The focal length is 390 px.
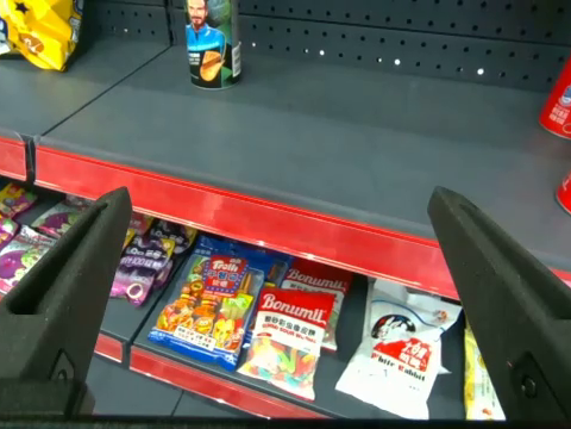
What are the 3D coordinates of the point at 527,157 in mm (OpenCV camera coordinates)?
(224, -53, 387)

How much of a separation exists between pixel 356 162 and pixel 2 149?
352 mm

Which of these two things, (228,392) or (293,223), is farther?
(228,392)

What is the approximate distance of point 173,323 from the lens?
0.654m

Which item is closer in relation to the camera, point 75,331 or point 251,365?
point 75,331

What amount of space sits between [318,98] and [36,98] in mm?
332

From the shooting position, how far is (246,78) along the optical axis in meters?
0.494

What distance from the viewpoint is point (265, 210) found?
1.040ft

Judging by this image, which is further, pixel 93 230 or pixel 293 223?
pixel 293 223

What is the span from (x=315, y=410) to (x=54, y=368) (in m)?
0.597

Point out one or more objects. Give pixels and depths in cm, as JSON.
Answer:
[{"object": "can", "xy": [211, 41], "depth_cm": 42.3}]

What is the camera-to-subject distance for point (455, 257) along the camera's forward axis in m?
0.116

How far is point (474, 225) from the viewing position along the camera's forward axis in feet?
0.364

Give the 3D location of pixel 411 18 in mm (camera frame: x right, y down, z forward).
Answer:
(149, -234, 484)

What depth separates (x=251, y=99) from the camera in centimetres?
45.1

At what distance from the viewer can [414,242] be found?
299mm

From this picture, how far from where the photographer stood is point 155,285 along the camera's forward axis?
0.736m

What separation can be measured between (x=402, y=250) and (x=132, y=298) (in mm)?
562
